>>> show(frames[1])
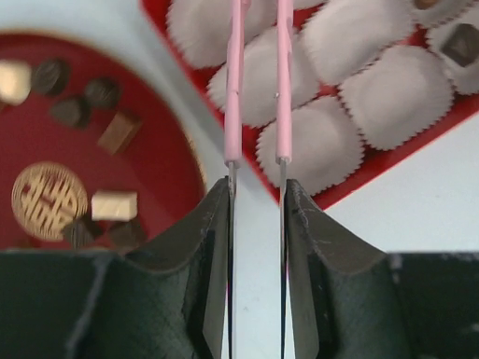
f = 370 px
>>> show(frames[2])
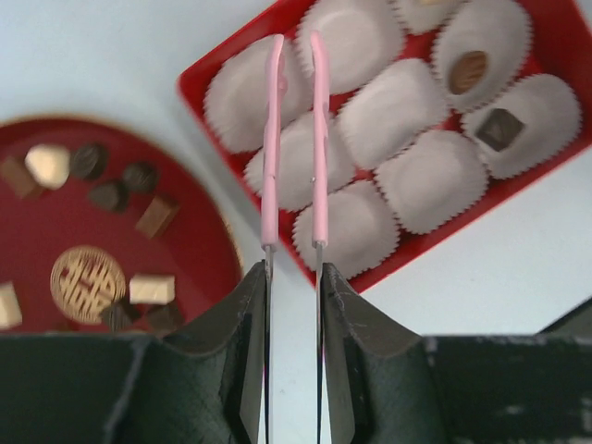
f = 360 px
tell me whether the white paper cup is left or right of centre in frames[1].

right

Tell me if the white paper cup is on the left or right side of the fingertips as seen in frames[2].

right

